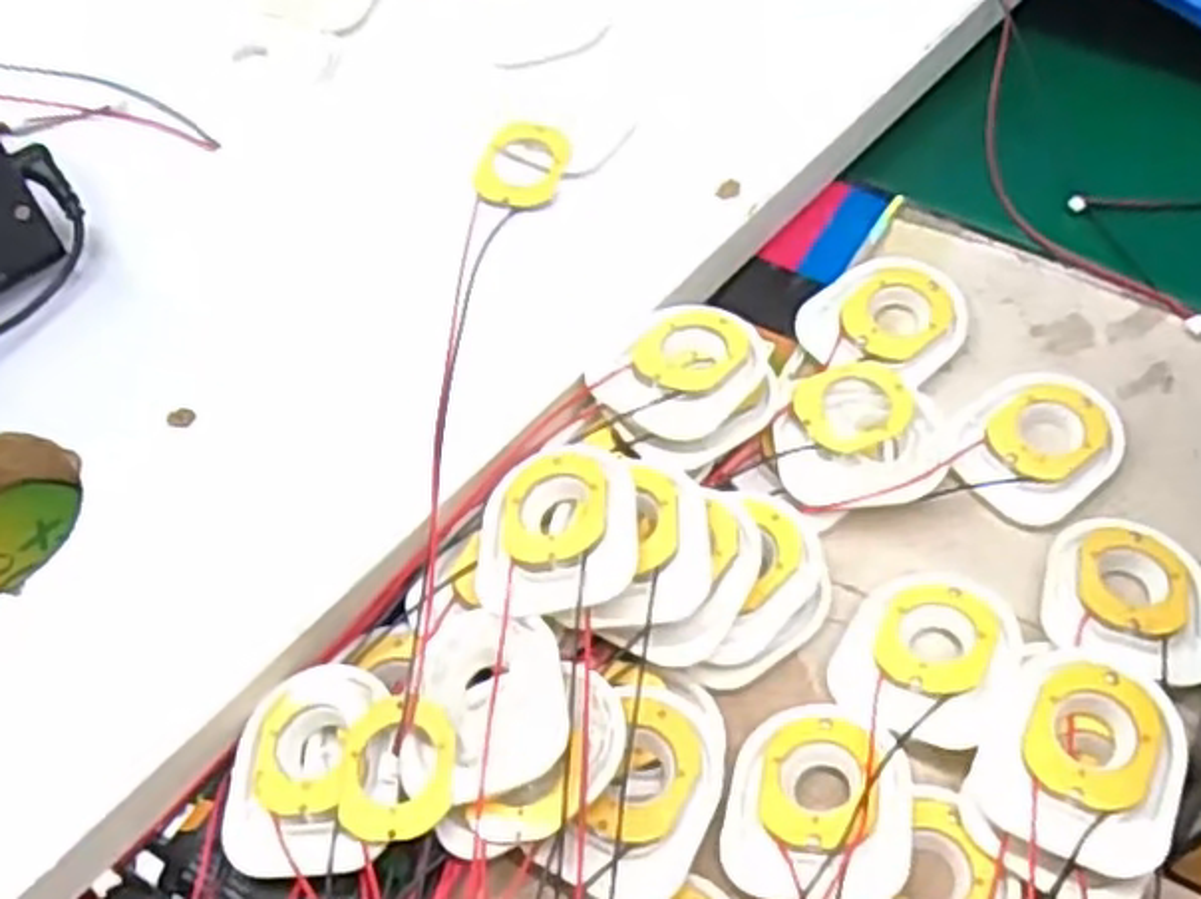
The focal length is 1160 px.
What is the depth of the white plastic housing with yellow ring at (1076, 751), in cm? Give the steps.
Endpoints: (989, 722), (1181, 801)
Real span ≈ 5.7 cm
Apparent span = √((1181 - 989)² + (801 - 722)²) = 208 px
Depth = focal length · real span / apparent span = 1160 · 5.7 / 208 = 31.8 cm
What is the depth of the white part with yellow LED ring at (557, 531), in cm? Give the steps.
Endpoints: (556, 448), (556, 614)
Real span ≈ 4.9 cm
Apparent span = 614 - 448 = 166 px
Depth = focal length · real span / apparent span = 1160 · 4.9 / 166 = 34.2 cm
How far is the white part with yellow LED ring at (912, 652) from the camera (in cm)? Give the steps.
Endpoints: (960, 579), (878, 734)
Real span ≈ 5.2 cm
Apparent span = √((960 - 878)² + (734 - 579)²) = 175 px
Depth = focal length · real span / apparent span = 1160 · 5.2 / 175 = 34.5 cm
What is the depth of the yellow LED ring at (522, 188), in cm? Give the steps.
Endpoints: (475, 165), (568, 165)
Real span ≈ 3.4 cm
Apparent span = 568 - 475 = 93 px
Depth = focal length · real span / apparent span = 1160 · 3.4 / 93 = 42.4 cm
